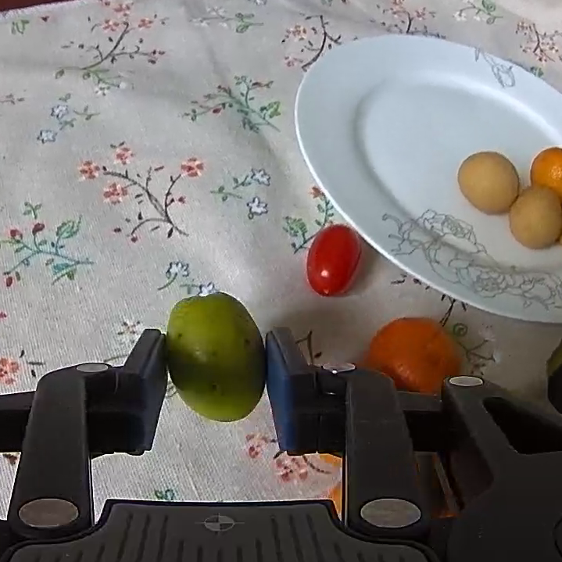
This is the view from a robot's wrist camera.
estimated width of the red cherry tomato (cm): 2.0
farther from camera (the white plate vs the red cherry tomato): white plate
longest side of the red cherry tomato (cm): 2.9
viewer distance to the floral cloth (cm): 24.0
